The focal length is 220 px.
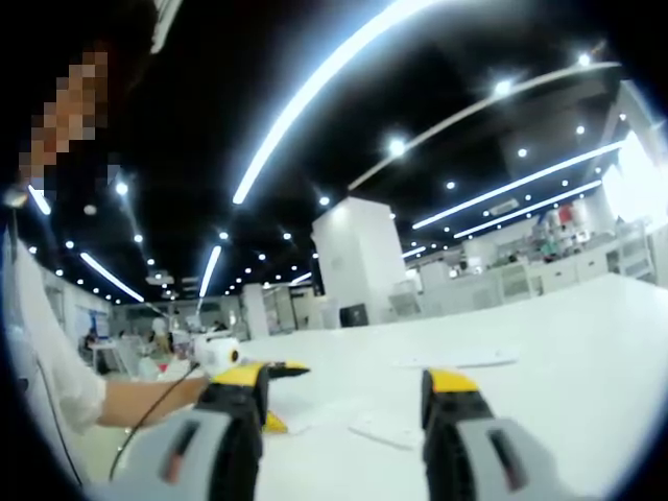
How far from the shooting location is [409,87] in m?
1.67

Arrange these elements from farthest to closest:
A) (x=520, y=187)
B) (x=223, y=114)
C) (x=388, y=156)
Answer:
(x=520, y=187) > (x=388, y=156) > (x=223, y=114)

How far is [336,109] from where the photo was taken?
1.89 m

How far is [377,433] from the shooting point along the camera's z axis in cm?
20.5

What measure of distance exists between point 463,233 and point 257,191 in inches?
183.83

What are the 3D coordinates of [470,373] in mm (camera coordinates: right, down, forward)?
(212, 173, 291)

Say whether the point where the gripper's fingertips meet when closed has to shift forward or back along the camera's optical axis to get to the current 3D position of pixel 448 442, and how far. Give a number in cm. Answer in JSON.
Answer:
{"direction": "back", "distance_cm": 7.6}

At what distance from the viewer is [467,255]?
472.9 cm

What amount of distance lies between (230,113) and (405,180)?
113.24 inches

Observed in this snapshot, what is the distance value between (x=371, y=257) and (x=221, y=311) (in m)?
3.99

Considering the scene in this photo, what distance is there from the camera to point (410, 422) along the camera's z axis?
0.21 meters

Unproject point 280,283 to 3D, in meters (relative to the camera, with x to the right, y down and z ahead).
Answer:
(-1.477, 0.335, 5.036)

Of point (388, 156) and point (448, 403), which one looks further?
point (388, 156)

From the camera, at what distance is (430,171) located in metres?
3.27

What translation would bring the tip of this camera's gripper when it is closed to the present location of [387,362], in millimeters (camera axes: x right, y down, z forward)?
(97, 170, 361)

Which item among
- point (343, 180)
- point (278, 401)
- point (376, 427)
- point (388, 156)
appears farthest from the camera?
point (343, 180)

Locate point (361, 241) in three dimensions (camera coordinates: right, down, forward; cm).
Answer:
(27.0, -39.6, 313.5)

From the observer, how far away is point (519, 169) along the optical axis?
3.22 m

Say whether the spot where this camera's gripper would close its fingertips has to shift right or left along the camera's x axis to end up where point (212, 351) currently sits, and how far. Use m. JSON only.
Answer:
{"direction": "left", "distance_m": 0.219}

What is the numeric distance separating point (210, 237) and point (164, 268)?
6.479 feet

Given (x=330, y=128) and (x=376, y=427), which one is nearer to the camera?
(x=376, y=427)

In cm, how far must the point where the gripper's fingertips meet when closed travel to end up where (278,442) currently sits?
20.6

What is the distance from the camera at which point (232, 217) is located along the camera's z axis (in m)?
3.26

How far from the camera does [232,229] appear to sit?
11.804 feet

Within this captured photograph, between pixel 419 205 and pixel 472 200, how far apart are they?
138.2 centimetres

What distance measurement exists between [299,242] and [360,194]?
5.853ft

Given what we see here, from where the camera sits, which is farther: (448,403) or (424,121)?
(424,121)
